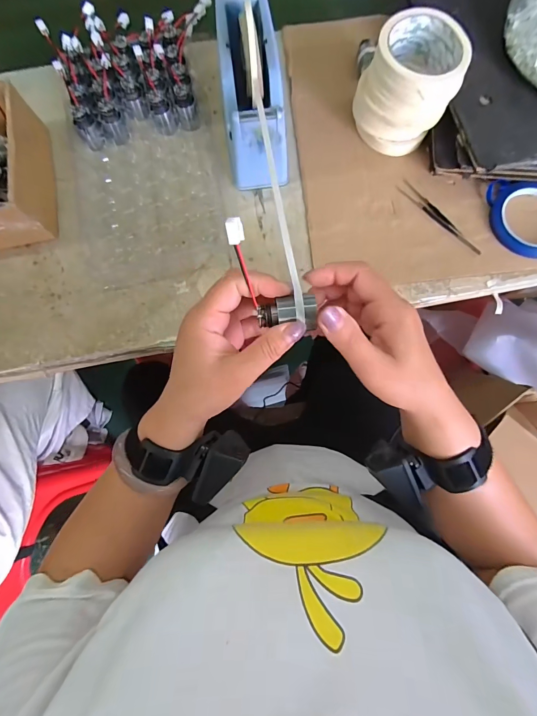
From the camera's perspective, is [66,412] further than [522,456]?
Yes

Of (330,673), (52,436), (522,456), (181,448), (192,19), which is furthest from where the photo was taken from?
(52,436)

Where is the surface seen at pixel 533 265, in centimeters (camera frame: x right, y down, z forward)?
(32.4, -11.4, 39.1)

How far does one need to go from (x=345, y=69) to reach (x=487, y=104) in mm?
193

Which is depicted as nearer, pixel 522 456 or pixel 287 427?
pixel 287 427

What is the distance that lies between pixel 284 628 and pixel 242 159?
43.0 centimetres

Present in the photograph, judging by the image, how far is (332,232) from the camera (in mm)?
409

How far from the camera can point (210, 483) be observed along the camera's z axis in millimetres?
278

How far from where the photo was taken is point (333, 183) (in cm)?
42.0

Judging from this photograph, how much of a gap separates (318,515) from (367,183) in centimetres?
40.1

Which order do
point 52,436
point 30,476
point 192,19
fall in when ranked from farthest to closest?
point 52,436, point 30,476, point 192,19

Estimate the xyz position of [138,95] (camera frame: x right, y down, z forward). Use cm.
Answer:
(-17.1, -34.5, 42.4)

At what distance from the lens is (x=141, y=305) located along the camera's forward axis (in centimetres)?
39.5

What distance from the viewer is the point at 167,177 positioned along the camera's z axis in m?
0.410

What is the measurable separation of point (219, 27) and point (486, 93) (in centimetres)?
32.3

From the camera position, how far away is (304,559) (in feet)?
0.710

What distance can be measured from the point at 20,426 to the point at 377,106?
0.724 metres

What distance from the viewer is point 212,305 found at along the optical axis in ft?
0.743

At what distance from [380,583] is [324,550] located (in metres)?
0.039

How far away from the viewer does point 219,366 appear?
226mm

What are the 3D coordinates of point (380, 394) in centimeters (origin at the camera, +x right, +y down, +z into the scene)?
(8.2, 2.6, 23.8)

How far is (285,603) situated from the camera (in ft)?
0.637
